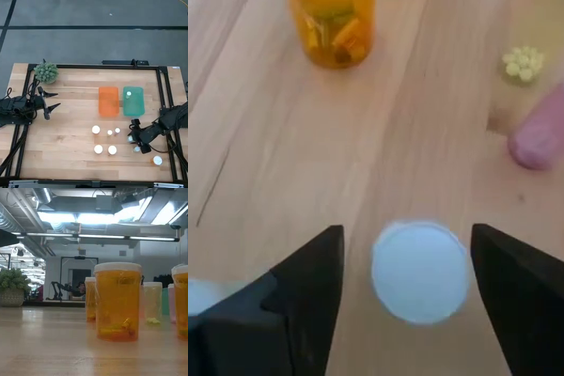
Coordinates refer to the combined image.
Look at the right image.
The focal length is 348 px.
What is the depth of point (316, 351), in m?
0.074
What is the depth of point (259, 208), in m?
0.146
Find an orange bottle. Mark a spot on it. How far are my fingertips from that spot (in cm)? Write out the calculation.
Where the fingertips would meet: at (413, 243), depth ≈ 10.9 cm
Orange bottle: at (333, 25), depth ≈ 14.5 cm
Forward = object depth − fingertip depth = 14.5 − 10.9 = 3.6 cm
Right of the fingertips ≈ -3.0 cm
Down from the fingertips ≈ -8.6 cm
Distance = √(forward² + right² + down²) = √(3.6² + (-3.0)² + (-8.6)²) = 9.8 cm
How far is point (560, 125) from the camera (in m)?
0.127
